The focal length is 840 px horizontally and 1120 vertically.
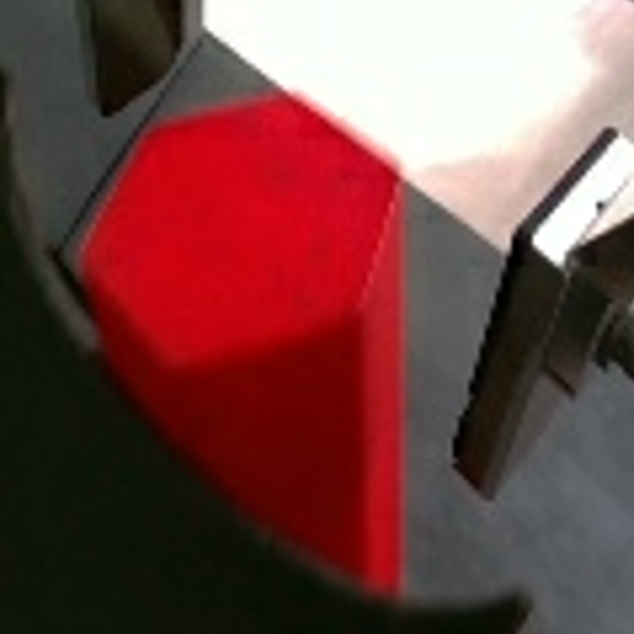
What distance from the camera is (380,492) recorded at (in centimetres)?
14.3

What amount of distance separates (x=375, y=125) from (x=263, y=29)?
0.440 ft

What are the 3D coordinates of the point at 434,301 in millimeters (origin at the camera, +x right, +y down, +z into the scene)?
(61, -6, 452)

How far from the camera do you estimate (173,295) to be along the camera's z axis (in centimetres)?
12.1

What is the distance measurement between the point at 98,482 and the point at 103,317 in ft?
0.062

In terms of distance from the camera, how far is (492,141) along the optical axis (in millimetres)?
598

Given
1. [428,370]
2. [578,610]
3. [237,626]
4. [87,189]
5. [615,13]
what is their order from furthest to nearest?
[615,13] → [87,189] → [428,370] → [578,610] → [237,626]

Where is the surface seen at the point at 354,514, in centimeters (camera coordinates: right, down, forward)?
(0.6, 2.4, 13.4)

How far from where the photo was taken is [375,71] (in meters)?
0.649

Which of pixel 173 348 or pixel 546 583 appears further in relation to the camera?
pixel 546 583

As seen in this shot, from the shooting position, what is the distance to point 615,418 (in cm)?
41.3

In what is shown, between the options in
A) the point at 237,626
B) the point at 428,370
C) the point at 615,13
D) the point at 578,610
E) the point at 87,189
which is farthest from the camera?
the point at 615,13

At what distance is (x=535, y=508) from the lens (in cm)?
37.4

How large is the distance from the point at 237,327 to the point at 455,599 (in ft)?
0.818

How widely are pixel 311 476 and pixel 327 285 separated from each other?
2.2 centimetres

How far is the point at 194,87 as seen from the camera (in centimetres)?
56.4

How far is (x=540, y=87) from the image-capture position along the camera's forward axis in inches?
23.28

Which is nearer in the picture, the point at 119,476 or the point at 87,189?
the point at 119,476

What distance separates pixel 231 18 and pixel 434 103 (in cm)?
20.3

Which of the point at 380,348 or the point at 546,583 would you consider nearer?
the point at 380,348

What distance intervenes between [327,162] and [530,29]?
50.9 centimetres

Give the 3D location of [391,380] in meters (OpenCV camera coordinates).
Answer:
(0.012, 0.008, 0.136)

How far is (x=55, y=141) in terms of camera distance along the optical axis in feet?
1.496
